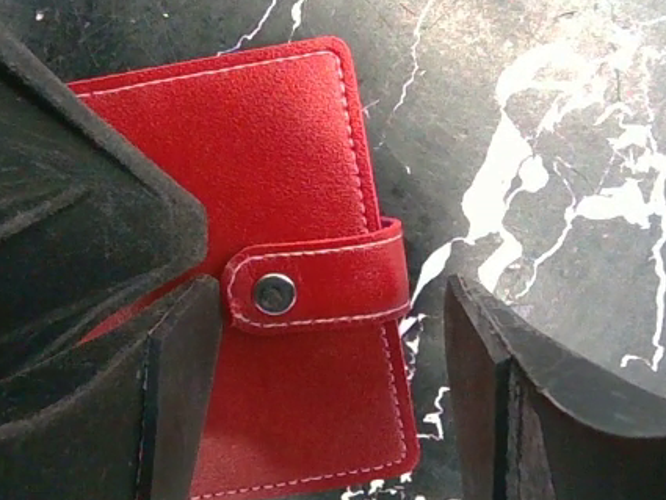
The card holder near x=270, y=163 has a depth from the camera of 14 cm.
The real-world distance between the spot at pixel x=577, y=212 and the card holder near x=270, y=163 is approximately 8 cm.
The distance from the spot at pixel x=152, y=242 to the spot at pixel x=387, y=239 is 5 cm.
